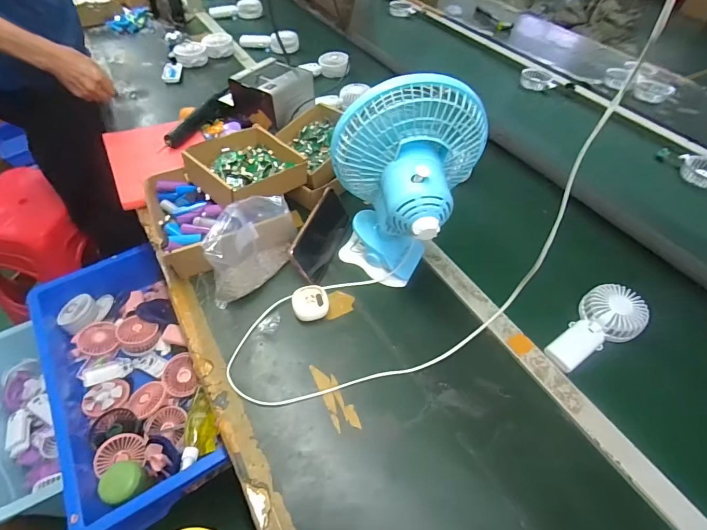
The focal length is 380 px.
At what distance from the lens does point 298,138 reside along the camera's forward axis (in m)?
0.776

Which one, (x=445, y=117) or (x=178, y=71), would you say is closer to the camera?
(x=445, y=117)

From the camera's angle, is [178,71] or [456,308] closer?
[456,308]

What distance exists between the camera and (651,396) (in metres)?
0.820

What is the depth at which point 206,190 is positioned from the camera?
0.630m

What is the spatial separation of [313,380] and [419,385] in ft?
0.482

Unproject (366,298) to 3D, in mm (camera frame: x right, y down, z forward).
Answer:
(20, 54, 617)

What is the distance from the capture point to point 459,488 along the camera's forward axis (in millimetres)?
453

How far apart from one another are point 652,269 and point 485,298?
0.358m

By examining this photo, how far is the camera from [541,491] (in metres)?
0.445

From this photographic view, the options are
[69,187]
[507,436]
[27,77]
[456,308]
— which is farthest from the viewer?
[69,187]

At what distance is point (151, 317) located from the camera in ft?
2.890

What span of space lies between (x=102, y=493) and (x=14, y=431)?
0.408 metres

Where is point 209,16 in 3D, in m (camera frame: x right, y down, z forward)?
(-0.476, -0.826, 1.272)

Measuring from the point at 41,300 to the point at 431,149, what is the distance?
0.904 m

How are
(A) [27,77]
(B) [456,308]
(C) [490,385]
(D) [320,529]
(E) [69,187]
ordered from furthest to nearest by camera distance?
(E) [69,187] → (A) [27,77] → (B) [456,308] → (C) [490,385] → (D) [320,529]

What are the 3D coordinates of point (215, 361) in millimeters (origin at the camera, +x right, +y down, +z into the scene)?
(-195, 136, 543)

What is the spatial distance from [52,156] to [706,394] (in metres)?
1.461

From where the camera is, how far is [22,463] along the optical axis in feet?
2.728

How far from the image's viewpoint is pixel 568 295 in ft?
2.508

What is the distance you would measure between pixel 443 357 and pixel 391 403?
0.100 meters

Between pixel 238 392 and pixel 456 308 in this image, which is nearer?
pixel 238 392

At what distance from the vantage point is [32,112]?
2.735 feet
